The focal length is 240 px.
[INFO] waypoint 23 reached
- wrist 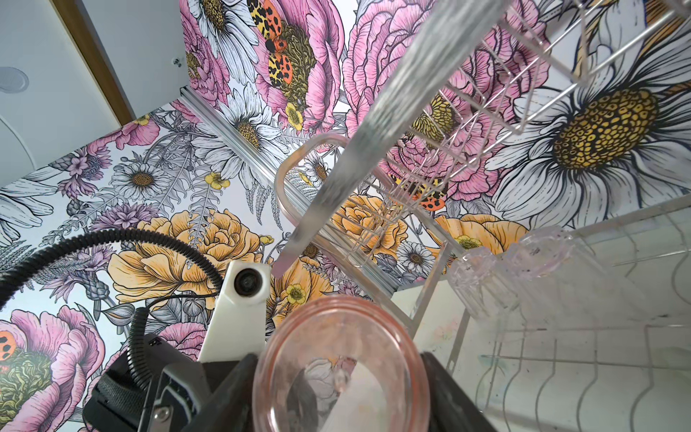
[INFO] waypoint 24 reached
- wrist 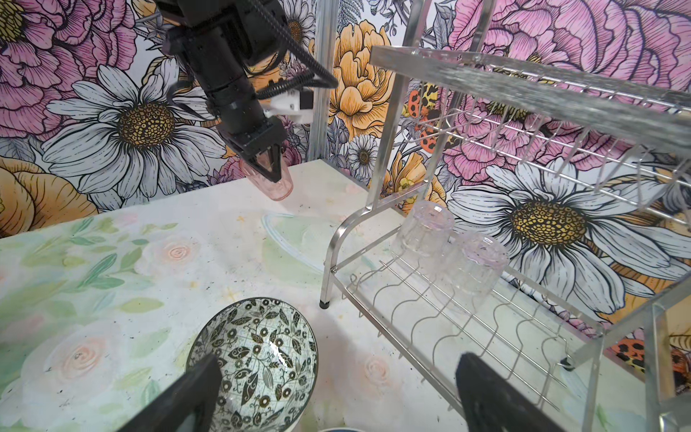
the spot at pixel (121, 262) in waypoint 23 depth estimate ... 61cm
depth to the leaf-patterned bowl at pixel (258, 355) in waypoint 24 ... 27cm
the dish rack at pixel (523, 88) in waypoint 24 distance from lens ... 13cm
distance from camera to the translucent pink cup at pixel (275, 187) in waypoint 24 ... 43cm
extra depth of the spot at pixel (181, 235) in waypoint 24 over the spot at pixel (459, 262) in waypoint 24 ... 13cm
